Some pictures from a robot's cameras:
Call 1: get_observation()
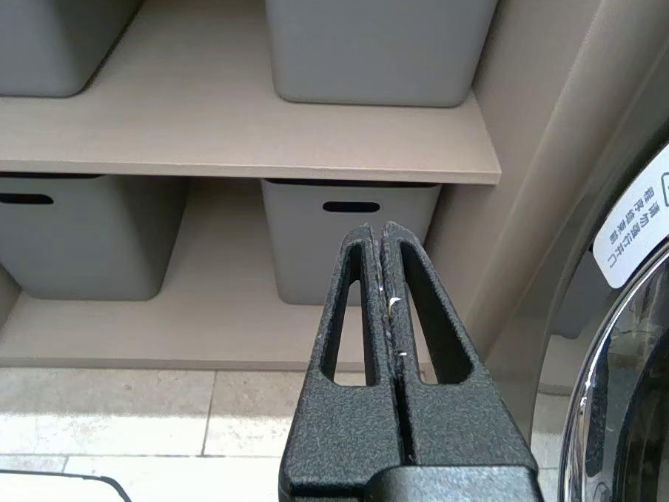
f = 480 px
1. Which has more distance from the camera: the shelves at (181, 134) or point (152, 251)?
point (152, 251)
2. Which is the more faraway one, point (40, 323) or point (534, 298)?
point (40, 323)
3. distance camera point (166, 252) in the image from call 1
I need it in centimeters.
87.4
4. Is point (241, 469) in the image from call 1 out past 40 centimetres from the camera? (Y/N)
Y
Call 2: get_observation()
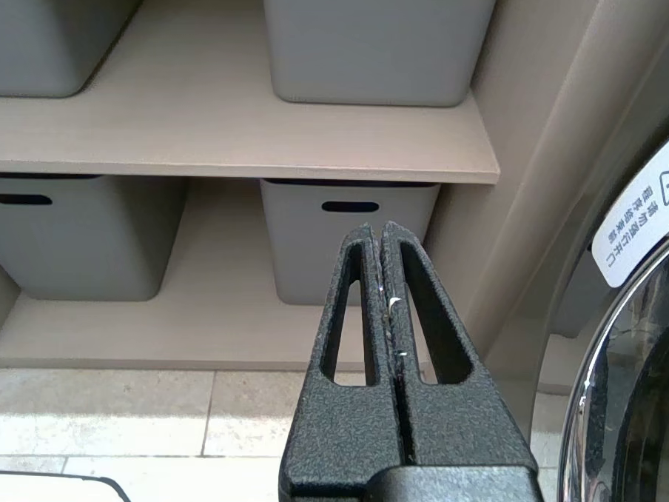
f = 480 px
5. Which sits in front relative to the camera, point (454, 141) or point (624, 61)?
point (624, 61)
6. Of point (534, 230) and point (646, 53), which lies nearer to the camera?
point (646, 53)
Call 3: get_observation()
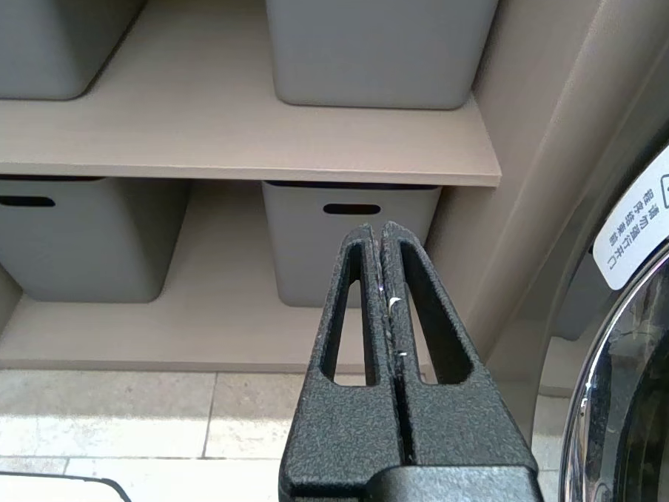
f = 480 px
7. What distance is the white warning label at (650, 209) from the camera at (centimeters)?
26.0
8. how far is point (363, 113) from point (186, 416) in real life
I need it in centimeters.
54.0
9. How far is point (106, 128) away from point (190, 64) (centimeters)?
15.7
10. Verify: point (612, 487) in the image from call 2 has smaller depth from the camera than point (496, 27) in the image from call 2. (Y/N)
Y
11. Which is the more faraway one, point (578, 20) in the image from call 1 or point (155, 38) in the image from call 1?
point (155, 38) in the image from call 1
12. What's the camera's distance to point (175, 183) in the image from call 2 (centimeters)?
93.3
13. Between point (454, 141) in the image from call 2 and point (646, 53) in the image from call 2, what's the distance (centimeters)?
21.4
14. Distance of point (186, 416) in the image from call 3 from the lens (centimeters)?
75.6
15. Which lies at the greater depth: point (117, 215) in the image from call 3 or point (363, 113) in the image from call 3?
point (117, 215) in the image from call 3
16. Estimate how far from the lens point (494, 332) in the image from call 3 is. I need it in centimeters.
62.7
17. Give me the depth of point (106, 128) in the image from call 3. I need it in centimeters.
52.3
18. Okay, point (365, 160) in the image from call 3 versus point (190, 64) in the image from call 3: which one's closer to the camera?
point (365, 160) in the image from call 3
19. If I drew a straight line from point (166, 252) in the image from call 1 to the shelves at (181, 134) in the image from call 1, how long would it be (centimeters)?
40.7
